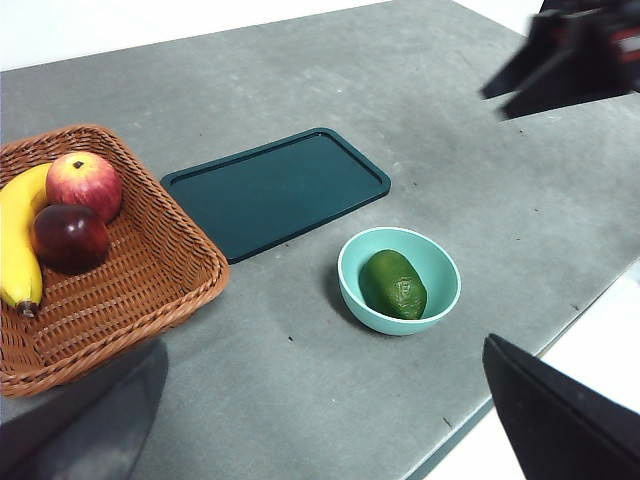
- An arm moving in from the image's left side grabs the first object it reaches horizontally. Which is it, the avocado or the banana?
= the banana
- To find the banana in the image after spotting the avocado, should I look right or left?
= left
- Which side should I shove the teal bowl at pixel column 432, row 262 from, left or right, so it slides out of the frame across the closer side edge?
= left
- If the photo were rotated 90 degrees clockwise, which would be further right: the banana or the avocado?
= the banana
